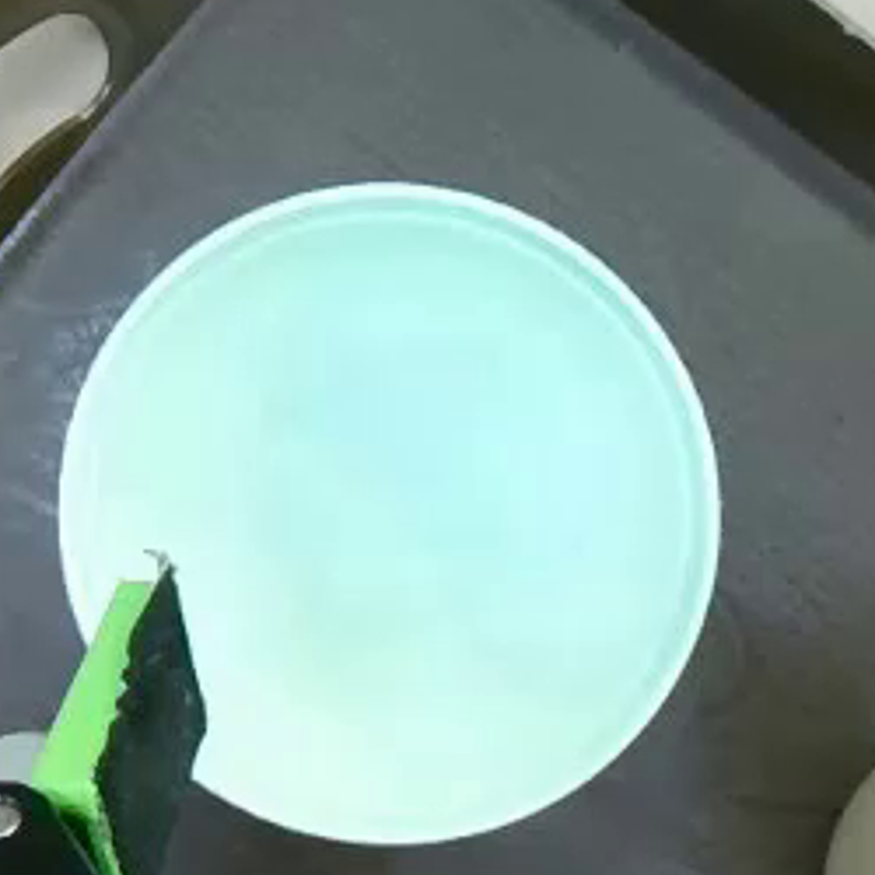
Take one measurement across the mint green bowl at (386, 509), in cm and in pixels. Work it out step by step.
True size ≈ 11.3 cm
Opposite edges: (182, 253), (606, 766)
Size in the image = √((606 − 182)² + (766 − 253)²) = 666 px
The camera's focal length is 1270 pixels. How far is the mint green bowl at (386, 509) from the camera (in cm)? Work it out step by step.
Depth = focal length × true size ÷ size in the image = 1270 × 11.3 ÷ 666 = 21.5 cm
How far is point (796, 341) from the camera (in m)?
0.28
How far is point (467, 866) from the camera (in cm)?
24.5
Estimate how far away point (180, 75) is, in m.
0.27
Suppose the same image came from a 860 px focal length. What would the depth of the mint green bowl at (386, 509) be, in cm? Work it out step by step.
Depth = focal length × true size ÷ size in the image = 860 × 11.3 ÷ 666 = 14.6 cm
